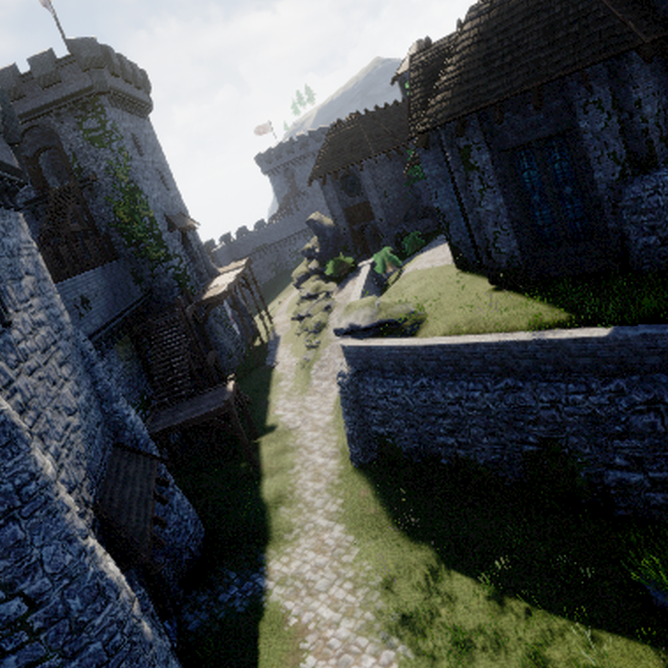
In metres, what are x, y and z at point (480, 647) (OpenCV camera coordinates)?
(3.13, 6.72, 13.11)

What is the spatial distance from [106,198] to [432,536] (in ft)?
93.9

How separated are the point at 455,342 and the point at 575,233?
17.4ft

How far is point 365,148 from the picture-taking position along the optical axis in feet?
129

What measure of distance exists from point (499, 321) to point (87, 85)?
29167mm

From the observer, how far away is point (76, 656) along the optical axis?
10415 mm

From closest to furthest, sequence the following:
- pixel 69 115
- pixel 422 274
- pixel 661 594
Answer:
pixel 661 594
pixel 422 274
pixel 69 115

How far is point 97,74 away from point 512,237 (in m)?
27.5

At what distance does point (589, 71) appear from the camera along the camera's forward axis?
1503cm

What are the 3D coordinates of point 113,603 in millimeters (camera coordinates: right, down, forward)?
(-4248, 5114, 11103)

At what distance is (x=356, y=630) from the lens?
48.3 feet

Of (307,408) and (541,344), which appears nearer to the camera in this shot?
(541,344)

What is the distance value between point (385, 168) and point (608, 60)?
85.1ft

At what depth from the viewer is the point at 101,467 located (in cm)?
1571

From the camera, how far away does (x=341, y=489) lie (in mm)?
20615

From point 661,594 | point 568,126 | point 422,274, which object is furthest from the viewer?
point 422,274

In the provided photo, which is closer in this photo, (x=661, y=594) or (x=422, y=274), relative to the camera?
(x=661, y=594)

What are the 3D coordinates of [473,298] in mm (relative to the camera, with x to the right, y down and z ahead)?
(4742, -1292, 19638)

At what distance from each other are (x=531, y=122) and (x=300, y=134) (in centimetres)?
6500

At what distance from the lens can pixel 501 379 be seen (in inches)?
622

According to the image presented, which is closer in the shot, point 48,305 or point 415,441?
point 48,305

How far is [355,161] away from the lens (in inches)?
1570

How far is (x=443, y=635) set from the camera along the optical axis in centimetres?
1373
